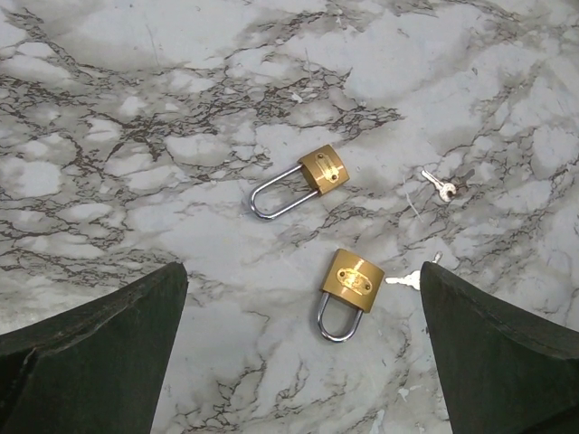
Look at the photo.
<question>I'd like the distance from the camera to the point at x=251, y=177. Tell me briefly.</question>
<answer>The depth is 0.267m.</answer>
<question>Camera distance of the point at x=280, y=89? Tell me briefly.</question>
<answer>Its depth is about 0.289m.</answer>
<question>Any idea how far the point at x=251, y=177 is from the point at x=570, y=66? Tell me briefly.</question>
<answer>It comes to 0.380m.</answer>
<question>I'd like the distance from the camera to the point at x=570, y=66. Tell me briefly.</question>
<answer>0.398m from the camera.</answer>
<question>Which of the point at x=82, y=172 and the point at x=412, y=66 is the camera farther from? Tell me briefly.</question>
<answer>The more distant is the point at x=412, y=66.</answer>
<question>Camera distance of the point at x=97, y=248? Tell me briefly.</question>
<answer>0.231m from the camera.</answer>
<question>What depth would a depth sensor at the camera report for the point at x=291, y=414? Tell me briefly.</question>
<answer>That's 0.238m.</answer>
